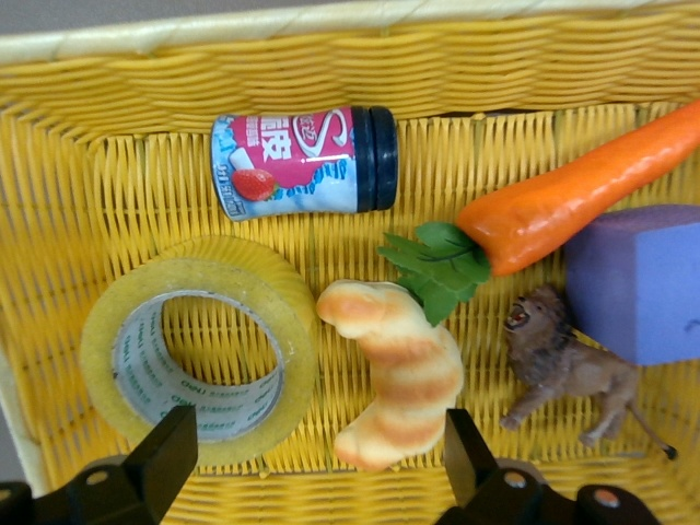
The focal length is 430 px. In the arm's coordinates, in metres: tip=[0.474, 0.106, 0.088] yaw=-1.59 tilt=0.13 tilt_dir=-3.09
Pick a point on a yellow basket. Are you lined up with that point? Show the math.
Yellow basket: pixel (107, 109)
Where the gripper would land: (331, 329)
Error right in the picture ≈ -0.098 m
Error up in the picture ≈ 0.121 m
Picture right, in the arm's axes = (cos(yaw), sin(yaw)) = (cos(-1.59), sin(-1.59)) = (-0.019, -1.000)
Picture up, in the arm's axes = (-sin(yaw), cos(yaw)) = (1.000, -0.019)
Move = error right × picture right + error up × picture up = -0.098 × (-0.019, -1.000) + 0.121 × (1.000, -0.019) = (0.123, 0.096) m
Goal = tip + move = (0.474, 0.106) + (0.123, 0.096) = (0.597, 0.202) m
Length of the move = √(0.123² + 0.096²) = 0.156 m
Lined up (within 0.02 m)? 0.156 ≥ 0.02, so no
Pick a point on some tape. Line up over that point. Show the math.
Tape: pixel (135, 380)
Where the gripper would land: (331, 329)
Error right in the picture ≈ -0.099 m
Error up in the picture ≈ -0.009 m
Picture right, in the arm's axes = (cos(yaw), sin(yaw)) = (cos(-1.59), sin(-1.59)) = (-0.019, -1.000)
Picture up, in the arm's axes = (-sin(yaw), cos(yaw)) = (1.000, -0.019)
Move = error right × picture right + error up × picture up = -0.099 × (-0.019, -1.000) + (-0.009) × (1.000, -0.019) = (-0.007, 0.099) m
Goal = tip + move = (0.474, 0.106) + (-0.007, 0.099) = (0.467, 0.205) m
Length of the move = √((-0.007)² + 0.099²) = 0.099 m
Lined up already (within 0.02 m)? 0.099 ≥ 0.02, so no
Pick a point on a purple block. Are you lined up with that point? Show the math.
Purple block: pixel (632, 261)
Where the gripper would land: (331, 329)
Error right in the picture ≈ 0.134 m
Error up in the picture ≈ 0.053 m
Picture right, in the arm's axes = (cos(yaw), sin(yaw)) = (cos(-1.59), sin(-1.59)) = (-0.019, -1.000)
Picture up, in the arm's axes = (-sin(yaw), cos(yaw)) = (1.000, -0.019)
Move = error right × picture right + error up × picture up = 0.134 × (-0.019, -1.000) + 0.053 × (1.000, -0.019) = (0.050, -0.135) m
Goal = tip + move = (0.474, 0.106) + (0.050, -0.135) = (0.524, -0.029) m
Length of the move = √(0.050² + (-0.135)²) = 0.144 m
Lined up (within 0.02 m)? 0.144 ≥ 0.02, so no
